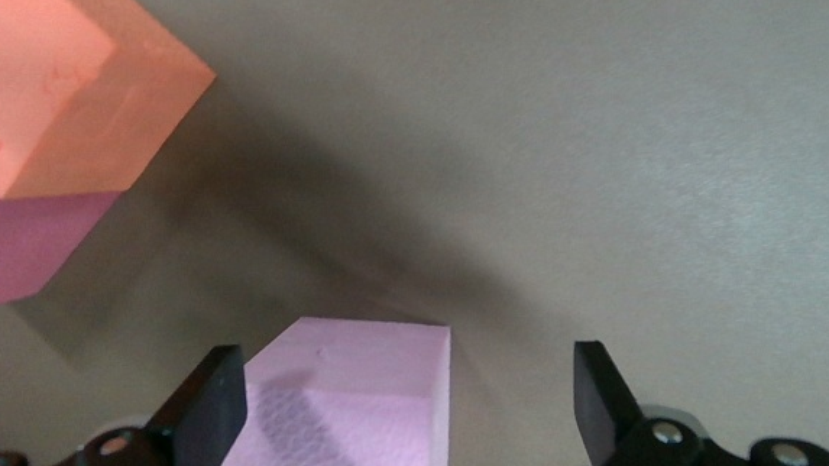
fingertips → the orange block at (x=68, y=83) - 0.131 m
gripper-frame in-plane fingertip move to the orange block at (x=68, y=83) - 0.104 m left, 0.079 m up
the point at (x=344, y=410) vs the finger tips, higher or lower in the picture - lower
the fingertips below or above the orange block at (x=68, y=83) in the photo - below
